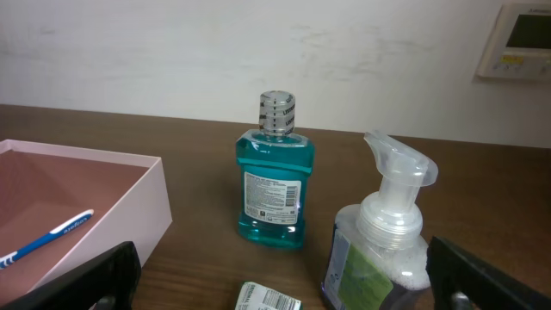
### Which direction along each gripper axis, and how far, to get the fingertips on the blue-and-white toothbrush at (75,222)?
The gripper should go 236 millimetres left, 139 millimetres down and 192 millimetres forward.

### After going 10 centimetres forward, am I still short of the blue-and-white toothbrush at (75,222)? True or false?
true

